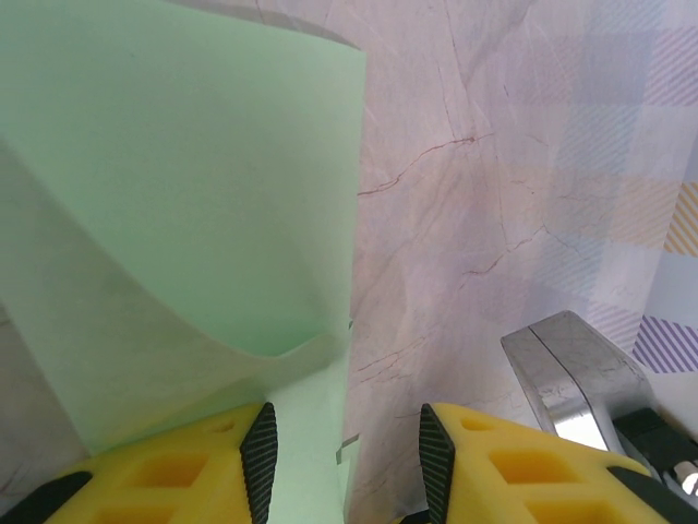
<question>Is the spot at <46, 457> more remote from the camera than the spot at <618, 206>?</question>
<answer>Nope.</answer>
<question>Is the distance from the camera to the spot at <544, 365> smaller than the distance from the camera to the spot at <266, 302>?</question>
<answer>Nope.</answer>
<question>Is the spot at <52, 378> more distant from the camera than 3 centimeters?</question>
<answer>Yep.</answer>
